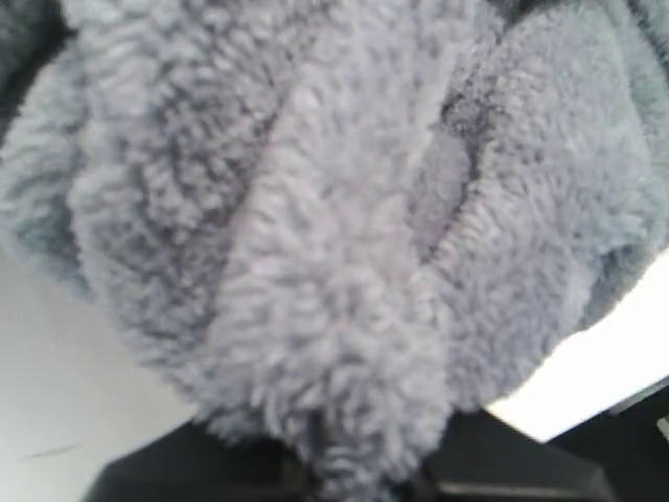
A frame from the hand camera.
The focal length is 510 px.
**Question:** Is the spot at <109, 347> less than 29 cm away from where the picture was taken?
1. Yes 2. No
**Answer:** 1

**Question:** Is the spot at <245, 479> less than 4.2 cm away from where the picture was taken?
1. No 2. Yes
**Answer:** 1

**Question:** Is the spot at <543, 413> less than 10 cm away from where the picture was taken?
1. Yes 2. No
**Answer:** 2

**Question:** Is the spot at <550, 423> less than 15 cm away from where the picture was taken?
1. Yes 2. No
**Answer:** 2

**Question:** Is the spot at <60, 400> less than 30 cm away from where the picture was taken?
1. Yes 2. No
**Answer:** 1

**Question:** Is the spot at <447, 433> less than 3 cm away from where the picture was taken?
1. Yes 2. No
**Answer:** 2

